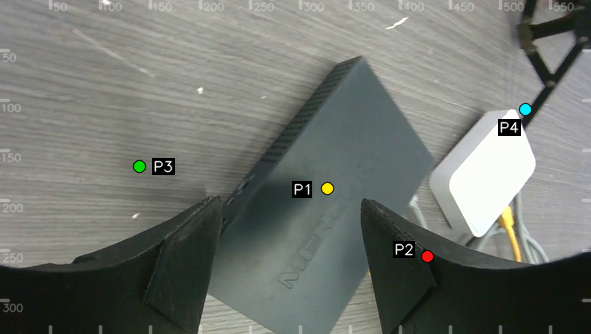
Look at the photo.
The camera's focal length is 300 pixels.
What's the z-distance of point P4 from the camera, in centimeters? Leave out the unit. 33.0
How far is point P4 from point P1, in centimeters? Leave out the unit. 29.1
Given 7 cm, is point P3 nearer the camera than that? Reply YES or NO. NO
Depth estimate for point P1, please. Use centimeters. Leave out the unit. 17.8
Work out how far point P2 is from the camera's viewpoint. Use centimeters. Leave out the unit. 7.7
